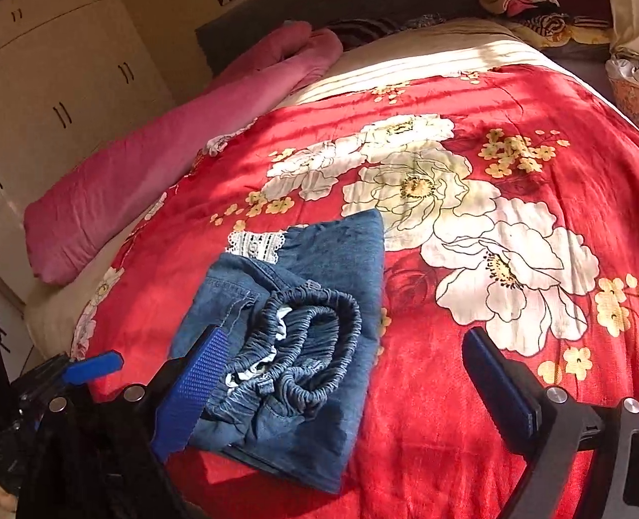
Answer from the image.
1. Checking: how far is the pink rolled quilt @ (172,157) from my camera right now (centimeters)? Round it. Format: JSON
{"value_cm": 73}
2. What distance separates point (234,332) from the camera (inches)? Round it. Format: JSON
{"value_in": 9}
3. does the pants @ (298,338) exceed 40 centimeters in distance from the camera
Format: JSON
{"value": false}
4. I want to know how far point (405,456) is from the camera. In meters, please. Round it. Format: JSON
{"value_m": 0.15}
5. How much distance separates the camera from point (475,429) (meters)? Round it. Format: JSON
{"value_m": 0.14}
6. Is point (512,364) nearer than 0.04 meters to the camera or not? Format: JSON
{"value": false}
